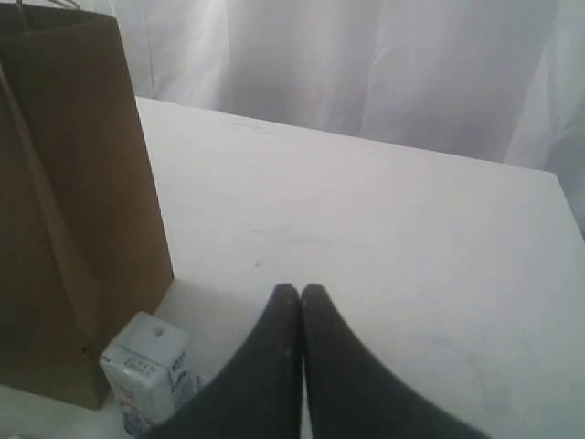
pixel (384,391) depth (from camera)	69 mm
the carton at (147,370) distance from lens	278 mm
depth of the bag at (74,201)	279 mm
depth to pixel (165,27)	792 mm
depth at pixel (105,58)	280 mm
